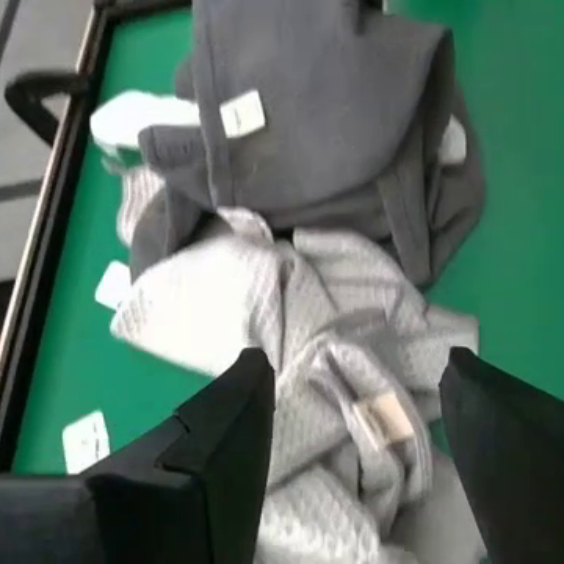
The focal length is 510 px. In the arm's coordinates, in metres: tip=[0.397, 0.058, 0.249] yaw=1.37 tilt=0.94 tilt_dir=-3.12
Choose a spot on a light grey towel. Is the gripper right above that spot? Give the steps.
Light grey towel: pixel (271, 328)
Going straight down, the gripper lands at: (436, 507)
Error right in the image ≈ -0.086 m
Error up in the image ≈ 0.106 m
Image right, in the arm's axes = (cos(yaw), sin(yaw)) = (cos(1.37), sin(1.37)) = (0.199, 0.980)
Image up, in the arm's axes = (-sin(yaw), cos(yaw)) = (-0.980, 0.199)
Move = error right · image right + error up · image up = -0.086 · (0.199, 0.980) + 0.106 · (-0.980, 0.199) = (-0.121, -0.063) m
Target = tip + move = (0.397, 0.058) + (-0.121, -0.063) = (0.276, -0.005) m
Distance to move = √((-0.121)² + (-0.063)²) = 0.136 m
Lined up (within 0.02 m)? 0.136 ≥ 0.02, so no
